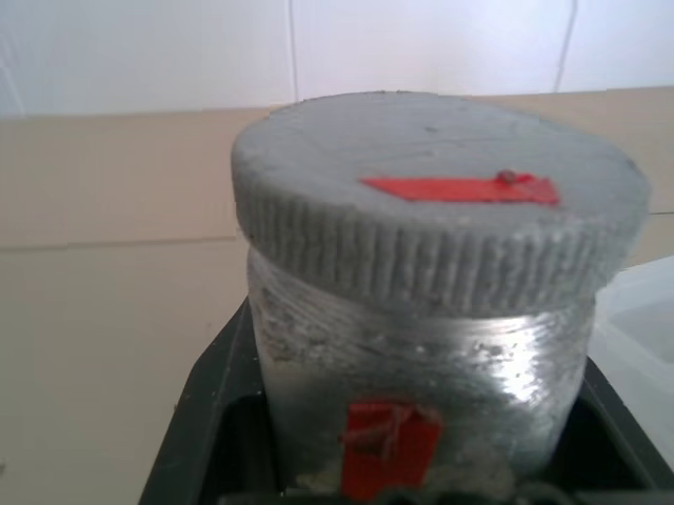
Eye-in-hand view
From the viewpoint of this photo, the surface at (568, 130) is 2.5 in away.
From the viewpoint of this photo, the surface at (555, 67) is 24.9 in away.
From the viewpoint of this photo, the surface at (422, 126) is 2.5 in away.
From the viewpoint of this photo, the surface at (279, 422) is 2.4 in away.
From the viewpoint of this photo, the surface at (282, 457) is 2.5 in away.
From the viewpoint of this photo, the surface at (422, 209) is 2.0 in away.
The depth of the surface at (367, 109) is 2.7 in.
